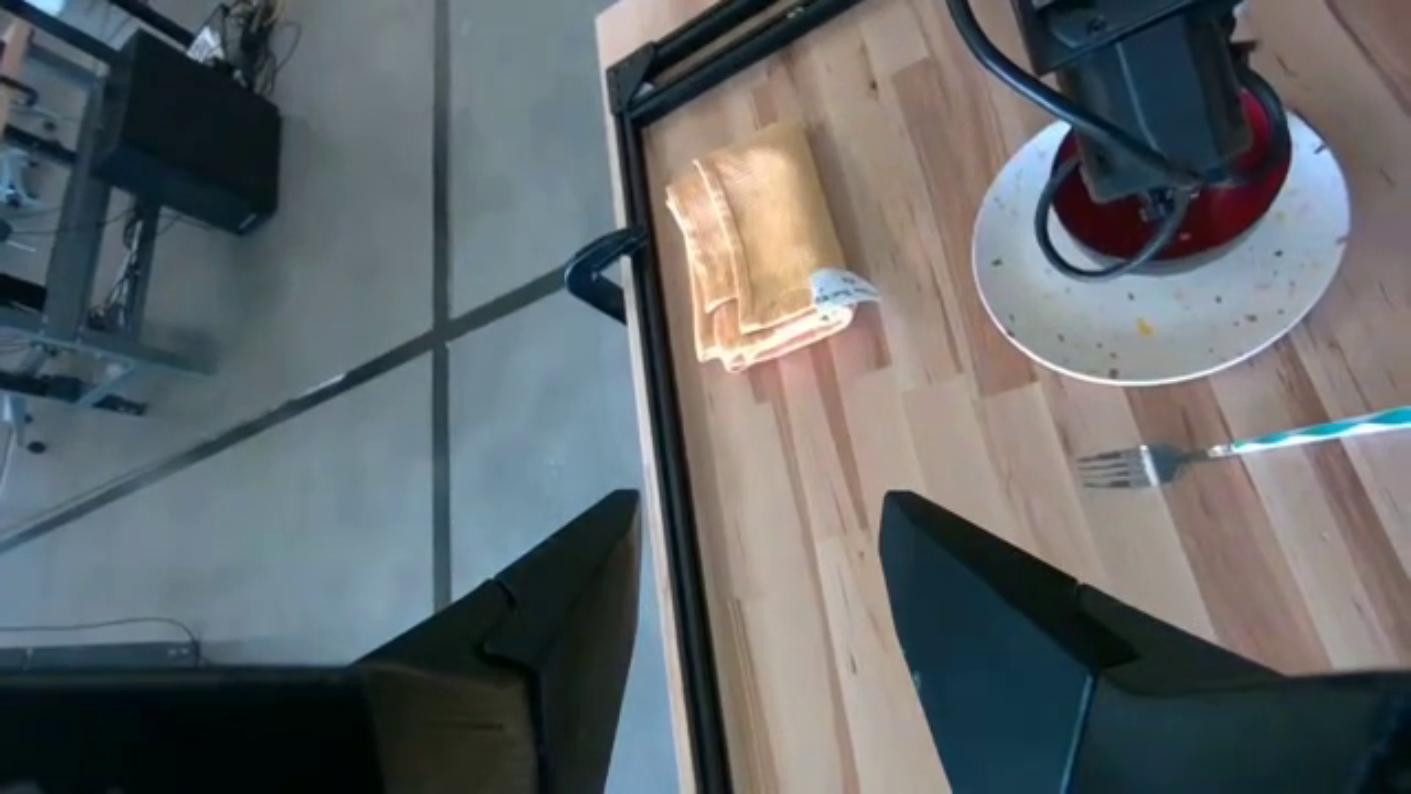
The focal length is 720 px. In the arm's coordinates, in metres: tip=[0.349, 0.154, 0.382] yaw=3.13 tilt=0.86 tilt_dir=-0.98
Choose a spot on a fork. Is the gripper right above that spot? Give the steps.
Fork: at (1143, 466)
Where the gripper would land: (1092, 613)
Offset right in the picture ≈ 0.041 m
Offset up in the picture ≈ 0.083 m
Picture right, in the arm's axes = (cos(yaw), sin(yaw)) = (cos(3.13), sin(3.13)) = (-1.000, 0.012)
Picture up, in the arm's axes = (-sin(yaw), cos(yaw)) = (-0.012, -1.000)
Move = offset right · picture right + offset up · picture up = 0.041 · (-1.000, 0.012) + 0.083 · (-0.012, -1.000) = (-0.042, -0.083) m
Goal = tip + move = (0.349, 0.154) + (-0.042, -0.083) = (0.307, 0.071) m
Distance to move = √((-0.042)² + (-0.083)²) = 0.093 m
Lined up (within 0.02 m)? 0.093 ≥ 0.02, so no
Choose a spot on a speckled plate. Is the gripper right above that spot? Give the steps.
Speckled plate: at (1138, 329)
Where the gripper would land: (1092, 613)
Offset right in the picture ≈ 0.053 m
Offset up in the picture ≈ 0.170 m
Picture right, in the arm's axes = (cos(yaw), sin(yaw)) = (cos(3.13), sin(3.13)) = (-1.000, 0.012)
Picture up, in the arm's axes = (-sin(yaw), cos(yaw)) = (-0.012, -1.000)
Move = offset right · picture right + offset up · picture up = 0.053 · (-1.000, 0.012) + 0.170 · (-0.012, -1.000) = (-0.055, -0.169) m
Goal = tip + move = (0.349, 0.154) + (-0.055, -0.169) = (0.294, -0.015) m
Distance to move = √((-0.055)² + (-0.169)²) = 0.178 m
Lined up (within 0.02 m)? 0.178 ≥ 0.02, so no
